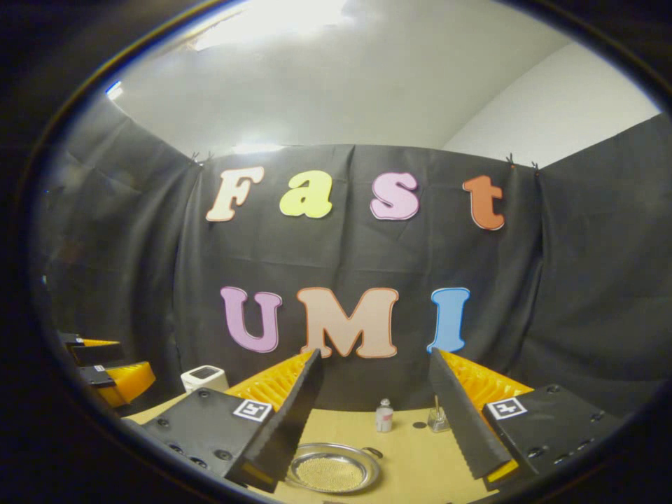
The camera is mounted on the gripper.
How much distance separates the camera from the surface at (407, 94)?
53.9 inches.

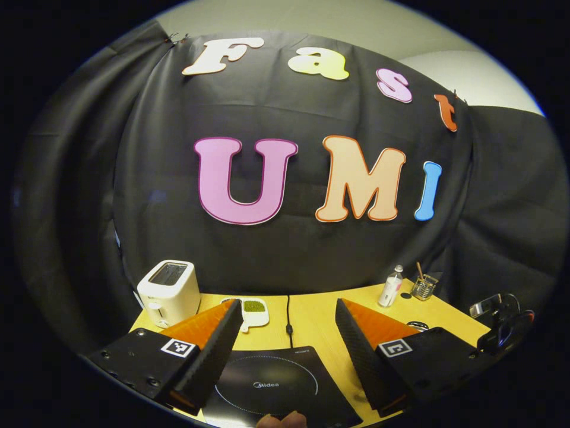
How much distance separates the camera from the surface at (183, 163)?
19.7 inches.

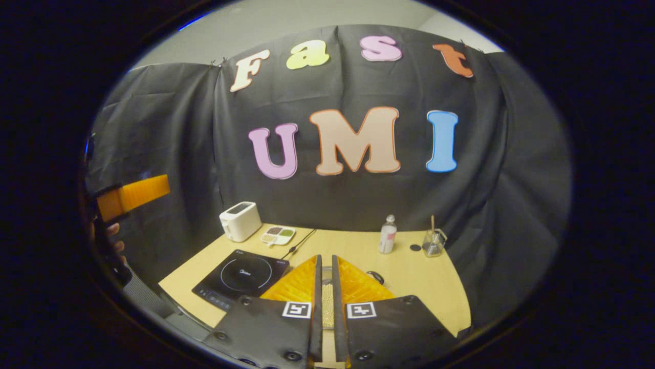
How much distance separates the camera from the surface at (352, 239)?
29.9 inches.

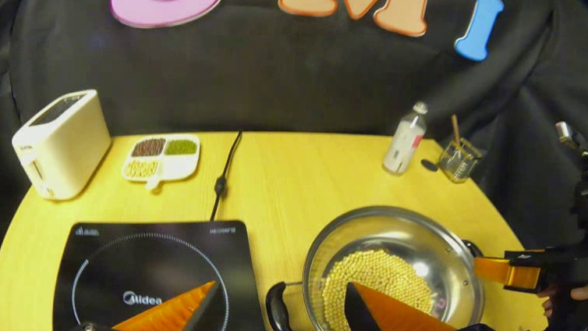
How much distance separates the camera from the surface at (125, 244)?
9.8 inches.

